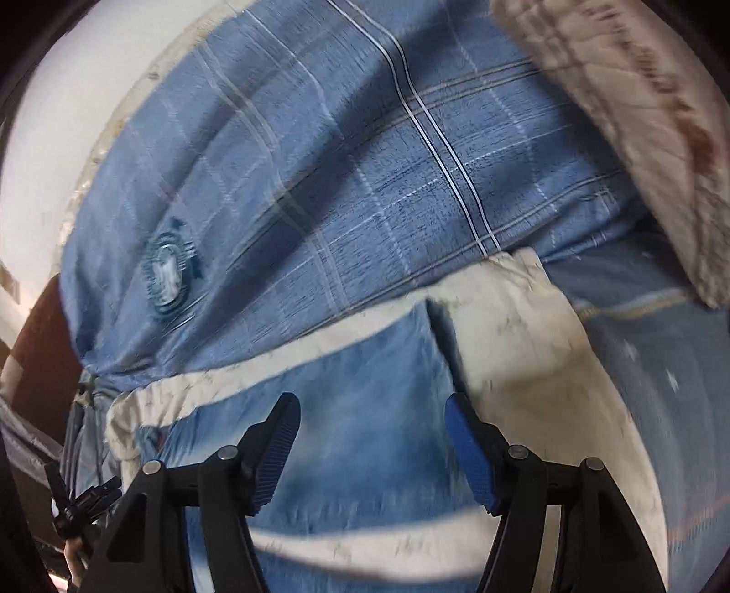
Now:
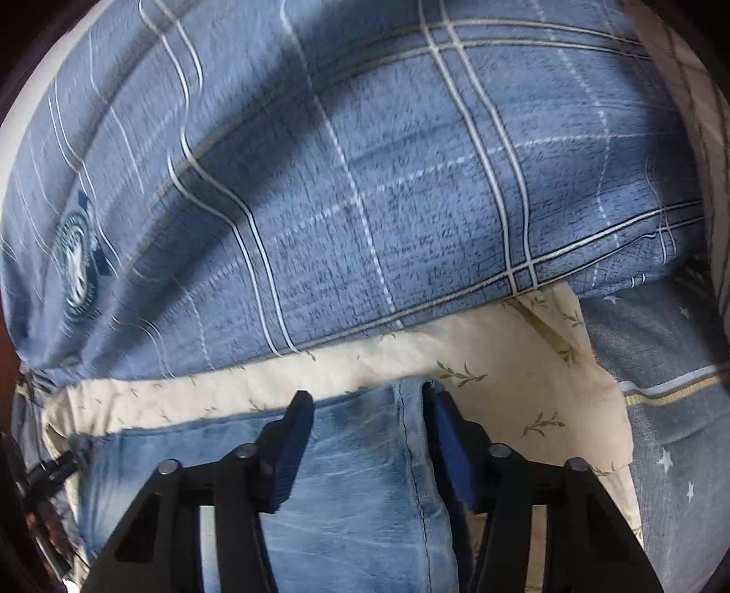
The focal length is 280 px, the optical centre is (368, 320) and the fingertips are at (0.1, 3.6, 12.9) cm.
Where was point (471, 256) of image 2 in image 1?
[450, 233]
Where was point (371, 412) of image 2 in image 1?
[399, 341]
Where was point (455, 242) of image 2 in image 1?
[438, 226]
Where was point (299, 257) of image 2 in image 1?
[350, 249]
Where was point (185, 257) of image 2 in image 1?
[273, 257]
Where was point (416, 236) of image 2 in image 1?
[416, 227]
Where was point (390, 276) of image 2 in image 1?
[405, 252]
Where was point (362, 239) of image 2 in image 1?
[387, 233]
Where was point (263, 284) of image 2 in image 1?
[329, 269]
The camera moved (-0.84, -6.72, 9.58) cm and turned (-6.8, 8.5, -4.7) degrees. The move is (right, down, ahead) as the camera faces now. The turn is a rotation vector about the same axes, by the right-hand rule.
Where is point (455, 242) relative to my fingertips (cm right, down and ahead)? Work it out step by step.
Same point in image 1: (438, 226)
Lens distortion: too large to triangulate
Depth by eye ≈ 13.9 cm
Right of the camera ≈ 4.6 cm
Down from the camera ≈ -4.1 cm
Offset = (right, down, depth) - fingertips = (4.6, -4.1, 13.9) - (0.1, 3.6, 12.9) = (4.5, -7.7, 1.0) cm
Would the fingertips close on that exact spot? no
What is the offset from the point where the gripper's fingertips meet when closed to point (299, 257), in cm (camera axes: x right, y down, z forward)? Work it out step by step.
Same point in image 1: (350, 249)
Lens distortion: small
Corrected for the turn = (350, 249) rotated by (6.8, -8.5, 4.7) degrees = (314, 207)
Parallax in y = 207 - 257 = -50 px
Pixels from centre = 207 - 320 = -113 px
Depth = (focal length · move down - pixels from centre · move ahead) / parallax = (280 · (-6.72) - (-113) · 9.58) / (-50) = (-1881.6 - (-1082.54)) / (-50) = -799.06 / (-50) = 16.0 cm
Right of the camera ≈ -4.1 cm
Down from the camera ≈ -3.8 cm
Offset = (right, down, depth) - fingertips = (-4.1, -3.8, 16.0) - (0.1, 3.6, 12.9) = (-4.2, -7.4, 3.1) cm
Would the fingertips close on that exact spot? no
